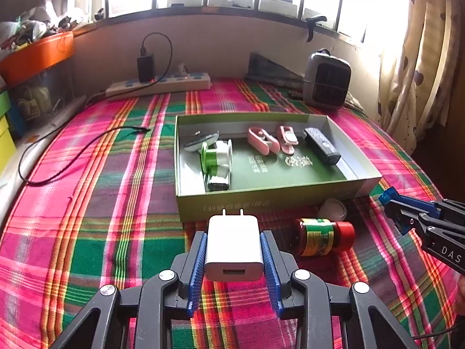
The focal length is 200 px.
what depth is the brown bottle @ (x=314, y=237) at about 144 mm
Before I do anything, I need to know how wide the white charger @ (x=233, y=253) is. about 30 mm
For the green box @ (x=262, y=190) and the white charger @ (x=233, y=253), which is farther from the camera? the green box
